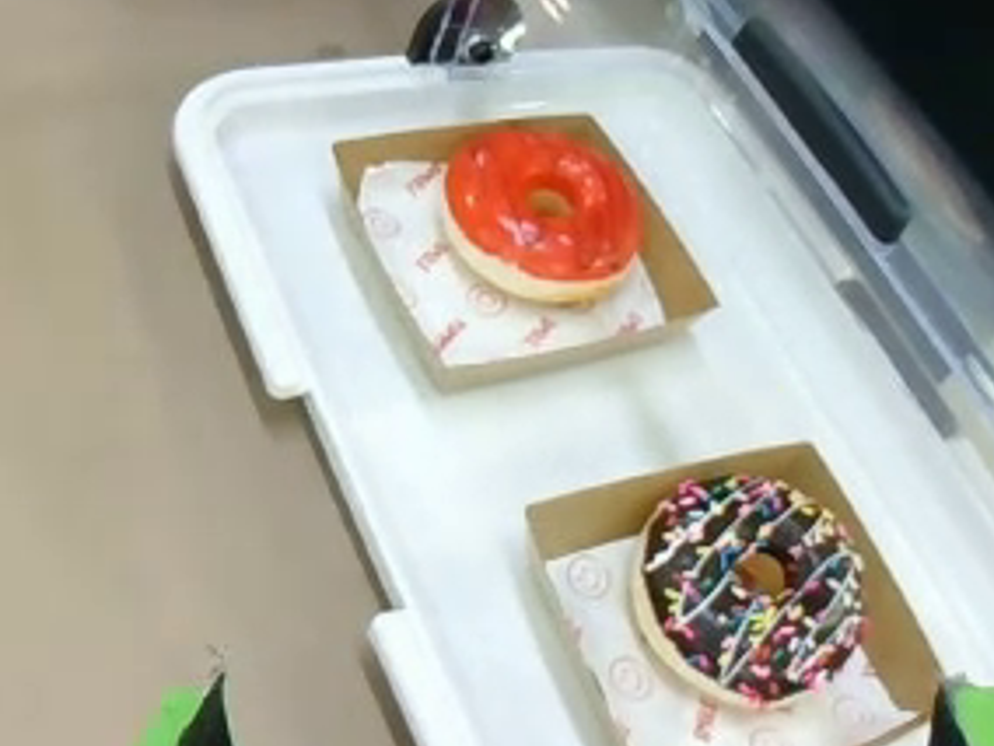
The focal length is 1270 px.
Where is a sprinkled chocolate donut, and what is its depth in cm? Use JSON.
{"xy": [750, 572], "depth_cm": 47.4}
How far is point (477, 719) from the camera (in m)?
0.440
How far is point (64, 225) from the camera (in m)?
0.524
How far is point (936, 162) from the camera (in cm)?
41.3
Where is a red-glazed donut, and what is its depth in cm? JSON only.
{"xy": [540, 215], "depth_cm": 56.7}
